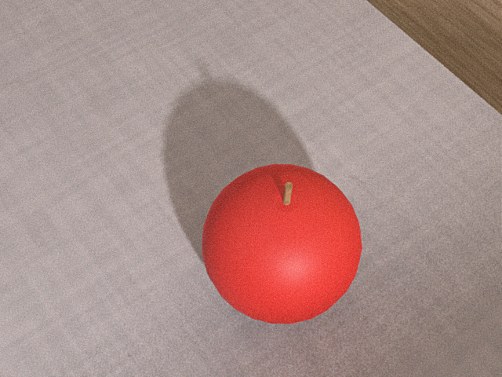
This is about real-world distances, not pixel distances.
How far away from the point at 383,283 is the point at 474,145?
87mm

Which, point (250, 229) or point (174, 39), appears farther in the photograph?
point (174, 39)

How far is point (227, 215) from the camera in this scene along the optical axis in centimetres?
29.0

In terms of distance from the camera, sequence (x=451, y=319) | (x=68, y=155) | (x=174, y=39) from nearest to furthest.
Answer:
1. (x=451, y=319)
2. (x=68, y=155)
3. (x=174, y=39)

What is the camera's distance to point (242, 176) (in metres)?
0.303

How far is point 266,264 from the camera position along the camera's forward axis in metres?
0.281

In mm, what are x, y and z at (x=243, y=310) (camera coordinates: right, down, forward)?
(-3, 44, 297)

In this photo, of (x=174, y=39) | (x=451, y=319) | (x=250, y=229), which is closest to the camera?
(x=250, y=229)

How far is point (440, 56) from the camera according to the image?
70.5 cm

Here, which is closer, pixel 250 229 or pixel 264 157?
pixel 250 229

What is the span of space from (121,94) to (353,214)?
141mm

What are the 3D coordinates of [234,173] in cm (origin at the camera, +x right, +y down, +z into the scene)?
(-0.7, -0.7, 36.1)

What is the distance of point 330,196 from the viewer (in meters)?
0.293

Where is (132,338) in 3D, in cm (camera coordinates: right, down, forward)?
(-4.5, 5.7, 31.4)

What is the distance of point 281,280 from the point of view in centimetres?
28.1

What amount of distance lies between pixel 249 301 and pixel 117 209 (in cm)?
8.7

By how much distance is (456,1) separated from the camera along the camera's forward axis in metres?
0.655

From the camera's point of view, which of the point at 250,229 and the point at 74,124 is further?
the point at 74,124

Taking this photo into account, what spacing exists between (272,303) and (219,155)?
3.89 inches

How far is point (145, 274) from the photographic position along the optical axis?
13.01 inches

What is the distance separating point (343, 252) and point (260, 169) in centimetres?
4.4

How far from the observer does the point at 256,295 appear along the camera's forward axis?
0.286 meters

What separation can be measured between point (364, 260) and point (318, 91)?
0.305 feet
